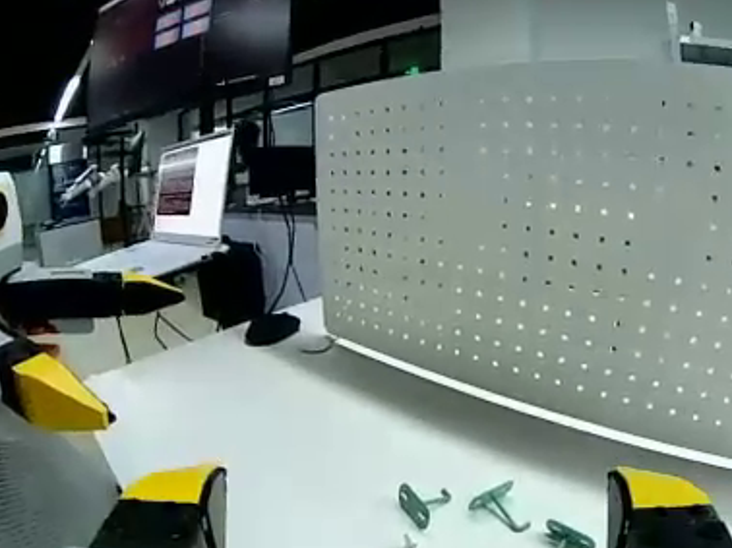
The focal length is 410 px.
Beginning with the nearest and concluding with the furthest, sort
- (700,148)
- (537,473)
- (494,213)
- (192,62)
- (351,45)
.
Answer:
(700,148) → (537,473) → (494,213) → (192,62) → (351,45)

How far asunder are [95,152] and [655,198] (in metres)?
5.715

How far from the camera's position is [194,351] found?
1.994ft

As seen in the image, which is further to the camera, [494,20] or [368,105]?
[494,20]

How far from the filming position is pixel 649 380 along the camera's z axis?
31.2 centimetres

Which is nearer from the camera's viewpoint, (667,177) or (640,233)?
(667,177)

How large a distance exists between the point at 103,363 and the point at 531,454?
267.3 cm

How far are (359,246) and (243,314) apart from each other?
2.313m

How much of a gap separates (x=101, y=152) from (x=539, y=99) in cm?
531.8

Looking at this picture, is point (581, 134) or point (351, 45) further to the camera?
point (351, 45)

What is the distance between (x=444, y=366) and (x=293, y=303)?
2.179 metres

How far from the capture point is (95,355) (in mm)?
2318

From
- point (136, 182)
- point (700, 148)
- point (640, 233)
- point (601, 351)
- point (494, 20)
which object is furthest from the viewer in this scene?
point (136, 182)

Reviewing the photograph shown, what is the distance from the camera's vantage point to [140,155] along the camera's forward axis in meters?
3.307

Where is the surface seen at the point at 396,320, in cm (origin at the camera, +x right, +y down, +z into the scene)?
(3.9, 6.0, 53.0)

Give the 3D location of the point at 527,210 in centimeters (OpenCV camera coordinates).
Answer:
(15.6, -6.3, 37.3)

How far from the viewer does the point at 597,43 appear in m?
2.185

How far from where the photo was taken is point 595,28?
7.091ft

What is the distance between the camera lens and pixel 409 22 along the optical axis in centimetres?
353.0

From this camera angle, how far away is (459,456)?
0.360 metres

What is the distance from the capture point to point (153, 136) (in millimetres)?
4067

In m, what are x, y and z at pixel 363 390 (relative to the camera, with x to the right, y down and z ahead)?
(-0.005, 0.143, 0.492)

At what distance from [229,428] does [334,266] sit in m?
0.278
